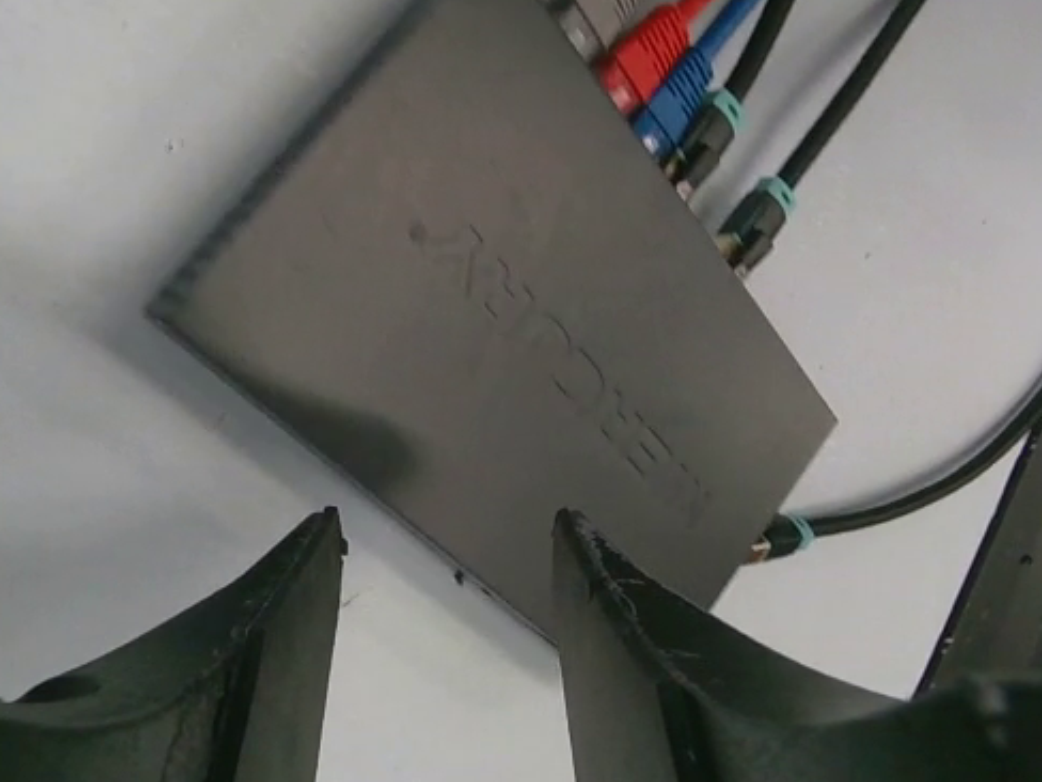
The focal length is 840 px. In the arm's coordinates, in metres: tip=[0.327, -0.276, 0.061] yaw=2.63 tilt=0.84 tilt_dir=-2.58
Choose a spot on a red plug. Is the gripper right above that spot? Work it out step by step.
Red plug: pixel (639, 65)
Going straight down, the gripper lands at: (382, 502)
Gap right in the picture ≈ 0.067 m
Gap up in the picture ≈ 0.095 m
Picture right, in the arm's axes = (cos(yaw), sin(yaw)) = (cos(2.63), sin(2.63)) = (-0.872, 0.490)
Picture up, in the arm's axes = (-sin(yaw), cos(yaw)) = (-0.490, -0.872)
Move = gap right × picture right + gap up × picture up = 0.067 × (-0.872, 0.490) + 0.095 × (-0.490, -0.872) = (-0.105, -0.050) m
Goal = tip + move = (0.327, -0.276) + (-0.105, -0.050) = (0.222, -0.326) m
Distance to move = √((-0.105)² + (-0.050)²) = 0.116 m
Lined up (within 0.02 m)? 0.116 ≥ 0.02, so no
